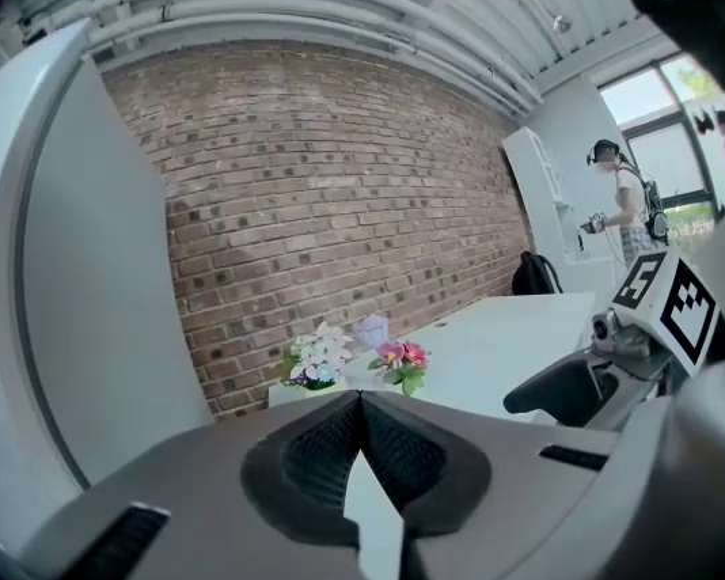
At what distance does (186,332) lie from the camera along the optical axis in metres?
0.55

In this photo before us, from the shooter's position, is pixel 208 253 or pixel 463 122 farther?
pixel 463 122

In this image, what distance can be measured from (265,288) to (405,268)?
582mm

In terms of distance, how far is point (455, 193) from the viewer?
1.10m

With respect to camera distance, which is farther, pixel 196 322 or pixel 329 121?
pixel 329 121

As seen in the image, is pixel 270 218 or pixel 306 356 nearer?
pixel 306 356

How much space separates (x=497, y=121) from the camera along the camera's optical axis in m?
1.57

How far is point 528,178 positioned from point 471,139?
59.2 centimetres

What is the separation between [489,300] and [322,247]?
940 millimetres

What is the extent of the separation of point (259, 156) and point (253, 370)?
0.79 metres

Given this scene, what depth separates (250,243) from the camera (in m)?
0.65

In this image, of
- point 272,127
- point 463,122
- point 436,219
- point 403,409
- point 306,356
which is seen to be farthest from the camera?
point 463,122

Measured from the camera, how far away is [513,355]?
47.2 centimetres

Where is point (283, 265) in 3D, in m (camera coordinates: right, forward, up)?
(-0.277, 0.690, 0.085)

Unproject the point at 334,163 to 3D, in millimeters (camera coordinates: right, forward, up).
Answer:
(-118, 789, 536)

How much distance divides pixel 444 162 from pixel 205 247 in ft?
4.28

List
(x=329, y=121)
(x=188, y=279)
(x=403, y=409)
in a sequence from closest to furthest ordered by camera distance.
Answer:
(x=403, y=409) < (x=188, y=279) < (x=329, y=121)

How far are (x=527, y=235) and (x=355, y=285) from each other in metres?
1.71

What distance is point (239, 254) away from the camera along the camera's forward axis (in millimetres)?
631

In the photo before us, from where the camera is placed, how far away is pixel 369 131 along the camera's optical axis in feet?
2.87

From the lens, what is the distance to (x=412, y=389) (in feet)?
1.12

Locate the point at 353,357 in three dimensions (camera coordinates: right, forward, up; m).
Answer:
(-0.034, 0.765, -0.259)

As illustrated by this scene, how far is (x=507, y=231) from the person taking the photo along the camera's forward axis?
133.7 centimetres
